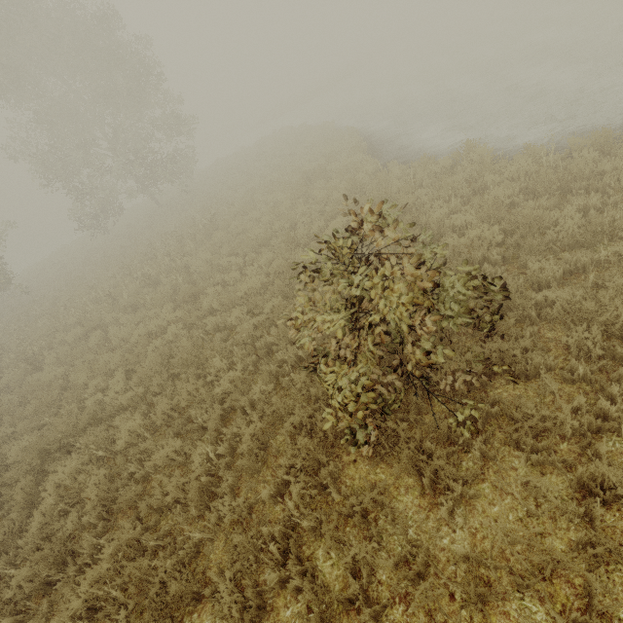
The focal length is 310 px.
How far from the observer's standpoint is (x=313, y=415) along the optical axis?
16.1 ft

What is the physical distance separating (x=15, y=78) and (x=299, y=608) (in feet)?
88.7

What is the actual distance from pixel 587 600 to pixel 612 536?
1.95 feet

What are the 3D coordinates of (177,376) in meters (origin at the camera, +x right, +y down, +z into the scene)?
(-3.25, 1.57, 7.55)

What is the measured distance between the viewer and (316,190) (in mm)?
11539

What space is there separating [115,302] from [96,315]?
3.02 ft

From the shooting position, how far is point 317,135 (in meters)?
19.9

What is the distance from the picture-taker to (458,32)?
33.8 metres

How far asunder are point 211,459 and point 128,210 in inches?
1351

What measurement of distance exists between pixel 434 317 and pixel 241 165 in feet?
75.2

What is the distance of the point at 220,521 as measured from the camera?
4383 millimetres

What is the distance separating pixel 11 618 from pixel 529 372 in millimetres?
7806

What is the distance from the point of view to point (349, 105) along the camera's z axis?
26984 millimetres

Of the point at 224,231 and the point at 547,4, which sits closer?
the point at 224,231

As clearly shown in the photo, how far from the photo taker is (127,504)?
493cm

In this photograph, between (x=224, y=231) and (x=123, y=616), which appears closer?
(x=123, y=616)

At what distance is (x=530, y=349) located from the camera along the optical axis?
3.93 m

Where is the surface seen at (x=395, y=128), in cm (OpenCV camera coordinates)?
(425, -925, 1571)

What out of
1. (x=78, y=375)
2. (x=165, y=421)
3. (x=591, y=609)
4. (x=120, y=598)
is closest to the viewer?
(x=591, y=609)

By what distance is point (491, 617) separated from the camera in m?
2.77

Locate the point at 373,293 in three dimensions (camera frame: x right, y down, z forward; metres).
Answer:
(0.66, -0.19, 3.32)

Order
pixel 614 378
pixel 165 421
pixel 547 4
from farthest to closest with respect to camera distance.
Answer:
pixel 547 4, pixel 165 421, pixel 614 378

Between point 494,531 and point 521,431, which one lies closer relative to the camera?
point 494,531
